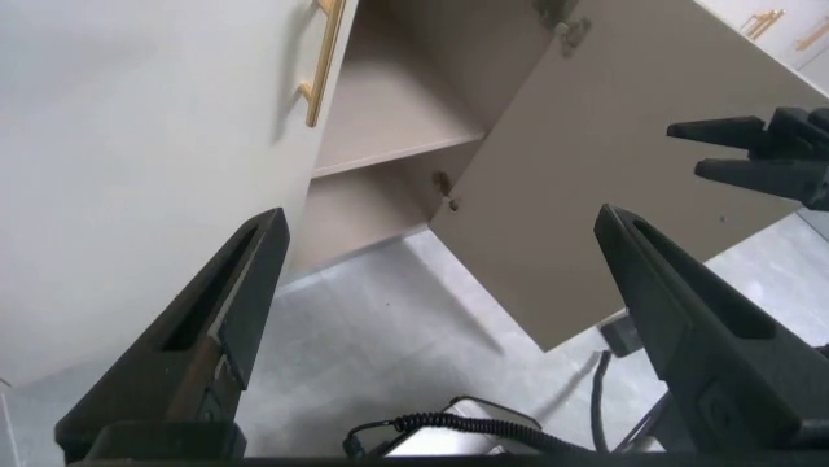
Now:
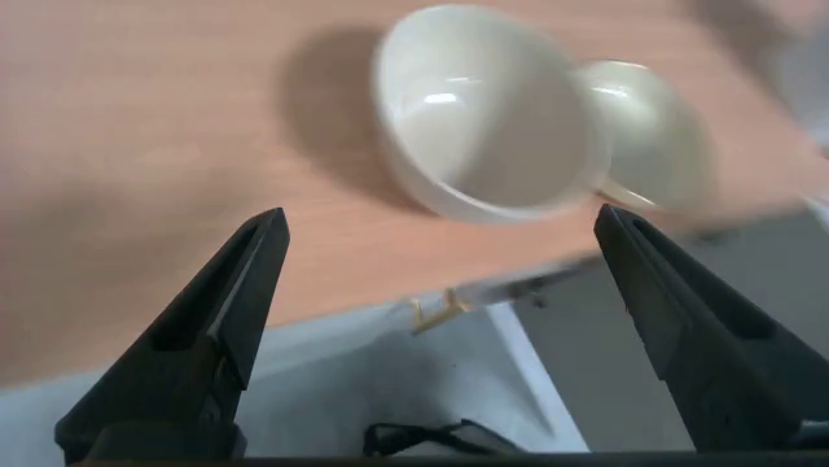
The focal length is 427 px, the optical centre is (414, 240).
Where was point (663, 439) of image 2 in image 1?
[594, 282]
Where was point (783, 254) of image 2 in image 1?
[627, 33]
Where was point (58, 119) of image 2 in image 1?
out of view
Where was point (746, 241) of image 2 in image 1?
[599, 39]
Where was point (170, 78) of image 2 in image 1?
out of view
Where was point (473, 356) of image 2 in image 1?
[405, 295]
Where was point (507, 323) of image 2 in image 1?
[431, 261]
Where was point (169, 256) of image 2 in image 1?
out of view
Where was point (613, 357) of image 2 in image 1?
[530, 227]
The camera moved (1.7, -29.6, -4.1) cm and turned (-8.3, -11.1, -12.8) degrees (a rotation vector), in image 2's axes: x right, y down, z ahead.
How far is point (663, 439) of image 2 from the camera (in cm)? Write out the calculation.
Match in image 1: (594, 282)
Lens distortion: small
Corrected for the turn = (594, 282) rotated by (8.3, 11.1, 12.8) degrees = (689, 274)
Disparity in y = 274 − 439 = -165 px
Pixels from centre = 274 − 240 = 34 px
Depth = (focal length × move down − pixels from centre × move ahead) / disparity = (427 × (-29.6) − 34 × (-4.1)) / (-165) = (-12639.2 − (-139.4)) / (-165) = -12499.8 / (-165) = 75.8 cm
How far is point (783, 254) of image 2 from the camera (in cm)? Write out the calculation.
Match in image 1: (627, 33)
Lens distortion: small
Corrected for the turn = (627, 33) rotated by (8.3, 11.1, 12.8) degrees = (830, -11)
Disparity in y = -11 − 254 = -265 px
Pixels from centre = -11 − 240 = -251 px
Depth = (focal length × move down − pixels from centre × move ahead) / disparity = (427 × (-29.6) − (-251) × (-4.1)) / (-265) = (-12639.2 − 1029.1) / (-265) = -13668.3 / (-265) = 51.6 cm
